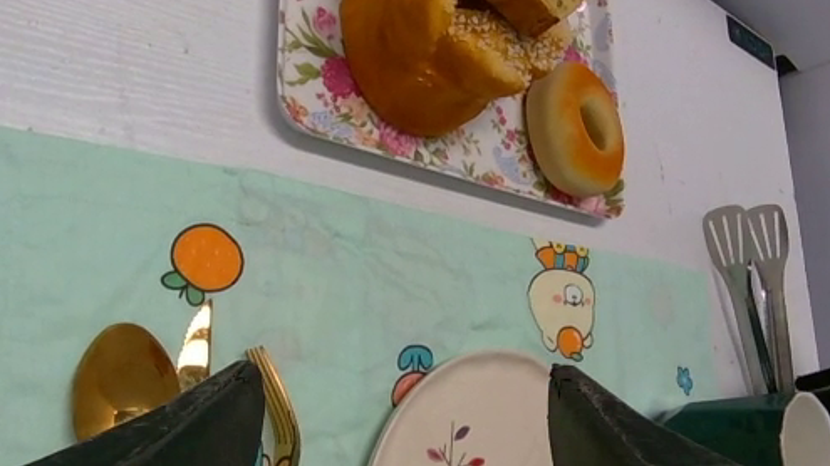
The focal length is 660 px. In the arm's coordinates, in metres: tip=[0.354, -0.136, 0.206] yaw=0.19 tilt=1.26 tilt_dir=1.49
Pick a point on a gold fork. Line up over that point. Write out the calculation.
Gold fork: at (277, 399)
Spot straight below the gripper: (150, 430)
Offset right in the image ≈ 0.054 m
Offset up in the image ≈ 0.017 m
Image right, in the arm's axes = (cos(yaw), sin(yaw)) = (cos(0.19), sin(0.19)) = (0.982, 0.189)
Image up, in the arm's axes = (-sin(yaw), cos(yaw)) = (-0.189, 0.982)
Move = offset right × image right + offset up × image up = 0.054 × (0.982, 0.189) + 0.017 × (-0.189, 0.982) = (0.050, 0.027) m
Target = tip + move = (0.354, -0.136) + (0.050, 0.027) = (0.404, -0.109) m
Distance to move = √(0.050² + 0.027²) = 0.057 m
Lined up already (within 0.02 m)? 0.057 ≥ 0.02, so no
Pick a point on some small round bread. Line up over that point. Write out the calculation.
Small round bread: at (570, 113)
Spot straight below the gripper: (150, 430)
Offset right in the image ≈ 0.240 m
Offset up in the image ≈ 0.228 m
Image right, in the arm's axes = (cos(yaw), sin(yaw)) = (cos(0.19), sin(0.19)) = (0.982, 0.189)
Image up, in the arm's axes = (-sin(yaw), cos(yaw)) = (-0.189, 0.982)
Move = offset right × image right + offset up × image up = 0.240 × (0.982, 0.189) + 0.228 × (-0.189, 0.982) = (0.193, 0.269) m
Target = tip + move = (0.354, -0.136) + (0.193, 0.269) = (0.547, 0.133) m
Distance to move = √(0.193² + 0.269²) = 0.331 m
Lined up already (within 0.02 m)? 0.331 ≥ 0.02, so no
